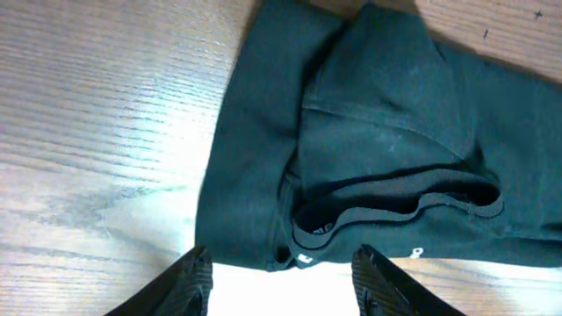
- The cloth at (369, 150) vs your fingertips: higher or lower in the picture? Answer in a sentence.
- In the picture, the cloth at (369, 150) appears higher than the fingertips.
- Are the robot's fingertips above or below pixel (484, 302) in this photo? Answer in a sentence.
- In the photo, the robot's fingertips are above pixel (484, 302).
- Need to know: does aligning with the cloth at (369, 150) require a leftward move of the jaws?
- no
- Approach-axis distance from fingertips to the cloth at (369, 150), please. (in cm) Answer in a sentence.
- In the gripper's forward direction, the gap from the tips to the cloth at (369, 150) measures 10.4 centimetres.
